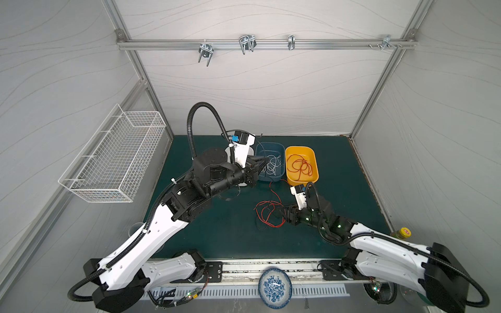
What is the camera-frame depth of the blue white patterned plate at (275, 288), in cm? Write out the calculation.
Edge pixels: (258, 288), (292, 288)
Physical span ≈ 12.3 cm
Span in pixels = 292 - 258 = 34 px
Focal length ≈ 190 px
Depth = focal length × physical span / span in pixels = 190 × 12.3 / 34 = 68.7 cm
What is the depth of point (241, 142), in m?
0.476
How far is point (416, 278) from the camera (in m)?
0.484
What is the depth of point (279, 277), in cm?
72.1
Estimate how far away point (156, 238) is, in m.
0.393
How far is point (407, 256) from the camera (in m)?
0.466
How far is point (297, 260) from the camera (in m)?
0.786
